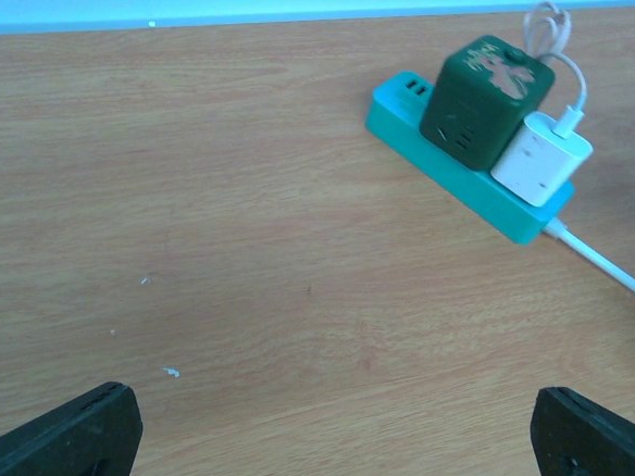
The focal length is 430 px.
Q: Suppose the white plug seen at (538, 160) and the turquoise socket strip swapped positions. From the camera's view, which side of the turquoise socket strip would the white plug seen at (538, 160) sit on, left or right?
A: Left
Q: The gripper is over the white plug seen at (538, 160) and must go to the turquoise socket strip. Which way across the image should it move, right or left?
A: Left
Q: If the gripper ignored the item closer to the image's top edge, which of the white plug seen at (538, 160) or the dark green cube plug seen at (490, 84) would it pick?
A: The white plug
